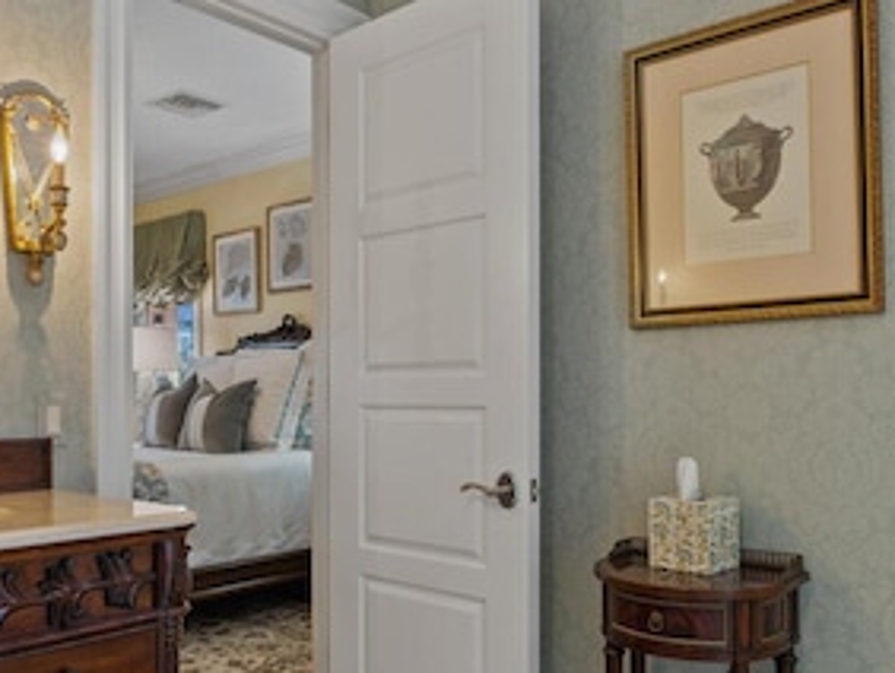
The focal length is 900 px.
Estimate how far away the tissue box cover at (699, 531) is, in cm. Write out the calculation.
Edges: (645, 535), (741, 535)
Actual span ≈ 22.4 cm
Span in pixels = 741 - 645 = 96 px
Distance = focal length · actual span / span in pixels = 900 · 22.4 / 96 = 210.0 cm
